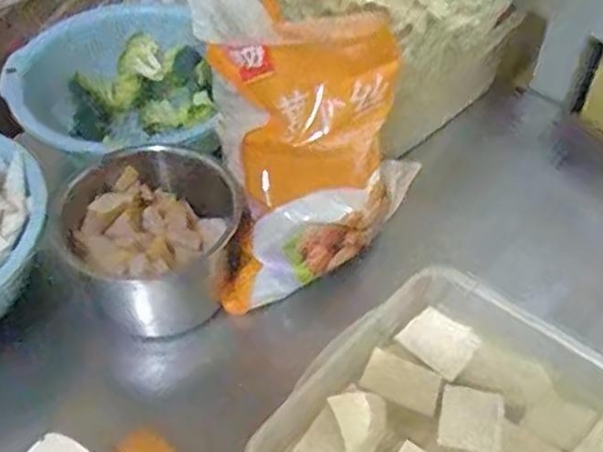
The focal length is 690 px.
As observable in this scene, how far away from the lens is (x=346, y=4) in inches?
21.42

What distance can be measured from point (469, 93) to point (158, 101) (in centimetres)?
30.3

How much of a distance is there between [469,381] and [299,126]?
0.20 m

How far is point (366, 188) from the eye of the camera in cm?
50.8

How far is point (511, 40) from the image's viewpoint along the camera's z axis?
2.220ft

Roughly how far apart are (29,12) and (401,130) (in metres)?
0.65

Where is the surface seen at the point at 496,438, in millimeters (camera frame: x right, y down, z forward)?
(112, 123, 406)

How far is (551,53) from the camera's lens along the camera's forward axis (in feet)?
2.25

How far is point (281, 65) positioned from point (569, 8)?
351mm

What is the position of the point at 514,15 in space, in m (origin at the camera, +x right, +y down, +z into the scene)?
(0.200, -0.197, 0.660)

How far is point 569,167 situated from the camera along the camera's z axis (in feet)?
2.25

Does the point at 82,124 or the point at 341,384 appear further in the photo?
the point at 82,124

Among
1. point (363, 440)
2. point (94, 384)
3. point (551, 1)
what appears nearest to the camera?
point (363, 440)

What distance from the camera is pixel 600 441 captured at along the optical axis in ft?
1.33

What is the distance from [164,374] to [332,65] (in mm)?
261

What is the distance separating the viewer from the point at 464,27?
1.880 feet

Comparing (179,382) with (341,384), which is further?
(179,382)

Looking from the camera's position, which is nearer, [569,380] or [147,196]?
[569,380]

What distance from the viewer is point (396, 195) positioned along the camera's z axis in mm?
621

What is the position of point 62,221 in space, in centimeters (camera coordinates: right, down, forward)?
(-17.7, -0.3, 50.4)

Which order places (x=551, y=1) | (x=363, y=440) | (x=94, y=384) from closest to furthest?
(x=363, y=440) → (x=94, y=384) → (x=551, y=1)

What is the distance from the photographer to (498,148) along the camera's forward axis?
697 mm

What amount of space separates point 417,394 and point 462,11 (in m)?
0.31
